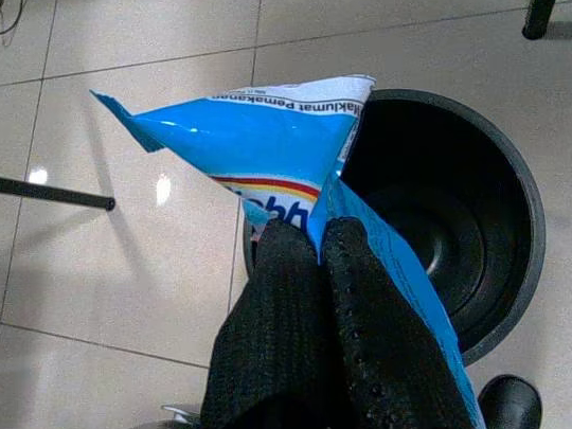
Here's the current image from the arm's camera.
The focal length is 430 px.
Input: How far into the scene is the point at [275, 106], counting from the camera?
A) 97 millimeters B) 54 millimeters
Output: A
Input: Which one is closer up, the point at [99, 58] or the point at [307, 238]?
A) the point at [99, 58] B) the point at [307, 238]
Output: B
Input: Judging by depth only, is the point at [48, 88] nearer to the viewer than the point at [289, 93]?
A) No B) Yes
Output: A
Input: what is distance between the point at [275, 106] and the point at [99, 58]
A) 1999 millimeters B) 933 millimeters C) 4284 millimeters
Output: B
Input: I want to know how far the point at [269, 68] is from the camera.
A) 1417 millimeters B) 722 millimeters C) 2779 millimeters
Output: B
Input: Is the point at [113, 174] more distant from the camera than 500 millimeters?
A) Yes B) No
Output: A
